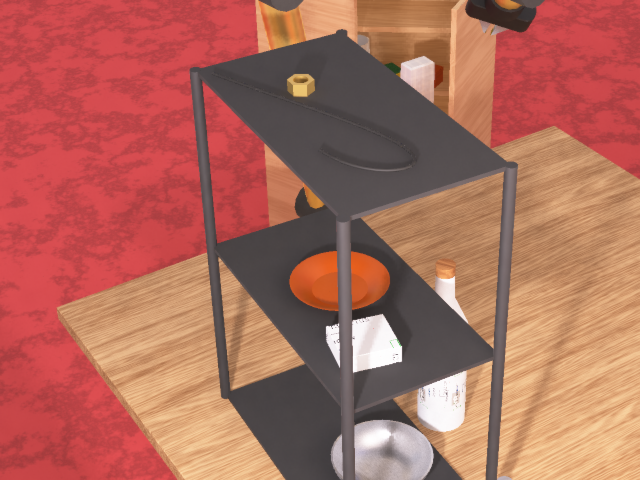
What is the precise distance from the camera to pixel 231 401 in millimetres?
2129

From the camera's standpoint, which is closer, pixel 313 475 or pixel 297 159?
pixel 297 159

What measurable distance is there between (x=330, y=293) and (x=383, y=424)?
276 millimetres

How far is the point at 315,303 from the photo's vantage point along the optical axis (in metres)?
1.82

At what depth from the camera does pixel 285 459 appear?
201.3 cm

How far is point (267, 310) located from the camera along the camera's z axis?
6.028ft

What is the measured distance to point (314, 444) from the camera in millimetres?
2038

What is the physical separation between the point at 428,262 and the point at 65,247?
189.9 centimetres

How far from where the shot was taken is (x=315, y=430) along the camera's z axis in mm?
2064

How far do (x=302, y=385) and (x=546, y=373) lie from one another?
0.41 metres

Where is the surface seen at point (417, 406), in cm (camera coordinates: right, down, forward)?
(15.9, 27.2, 211.3)

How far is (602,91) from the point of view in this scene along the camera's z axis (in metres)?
4.79

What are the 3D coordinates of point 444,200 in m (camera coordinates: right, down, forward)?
(0.251, -0.080, 2.615)

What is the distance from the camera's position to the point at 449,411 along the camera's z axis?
2040mm

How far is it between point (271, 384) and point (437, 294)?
42.4 cm

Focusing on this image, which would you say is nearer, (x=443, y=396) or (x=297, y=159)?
(x=297, y=159)

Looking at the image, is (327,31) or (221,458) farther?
(327,31)
